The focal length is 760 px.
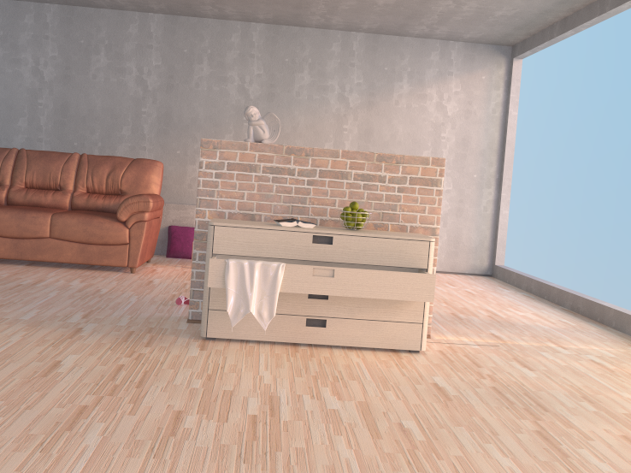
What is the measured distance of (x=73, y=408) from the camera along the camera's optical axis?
2.67 m

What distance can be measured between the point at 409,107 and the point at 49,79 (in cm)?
375

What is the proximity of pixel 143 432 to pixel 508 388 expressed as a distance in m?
1.71

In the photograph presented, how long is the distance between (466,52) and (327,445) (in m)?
6.30

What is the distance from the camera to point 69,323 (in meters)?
4.08

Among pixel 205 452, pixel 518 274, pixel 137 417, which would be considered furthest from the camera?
pixel 518 274

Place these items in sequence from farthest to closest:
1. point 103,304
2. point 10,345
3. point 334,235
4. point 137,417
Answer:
point 103,304 > point 334,235 > point 10,345 > point 137,417

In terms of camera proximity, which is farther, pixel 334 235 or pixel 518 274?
pixel 518 274

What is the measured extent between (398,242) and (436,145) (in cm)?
431

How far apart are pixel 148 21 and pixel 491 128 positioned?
3.77 m

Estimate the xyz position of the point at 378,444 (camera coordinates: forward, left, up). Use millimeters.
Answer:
(2544, -210, -692)

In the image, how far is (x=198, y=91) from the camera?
7.85m

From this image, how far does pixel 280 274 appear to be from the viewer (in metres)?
3.69

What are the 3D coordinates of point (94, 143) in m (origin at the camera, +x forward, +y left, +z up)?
(7.82, 2.28, 0.96)

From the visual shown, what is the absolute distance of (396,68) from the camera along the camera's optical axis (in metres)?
7.96

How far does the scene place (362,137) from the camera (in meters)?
7.99

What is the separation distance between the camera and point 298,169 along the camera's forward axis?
4.34 m

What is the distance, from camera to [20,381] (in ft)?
9.64

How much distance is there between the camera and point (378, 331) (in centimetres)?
397

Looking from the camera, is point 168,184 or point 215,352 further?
point 168,184

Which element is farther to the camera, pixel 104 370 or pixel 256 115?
pixel 256 115

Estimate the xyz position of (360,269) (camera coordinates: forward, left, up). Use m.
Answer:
(3.73, -0.22, -0.16)

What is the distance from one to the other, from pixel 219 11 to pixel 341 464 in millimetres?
5964
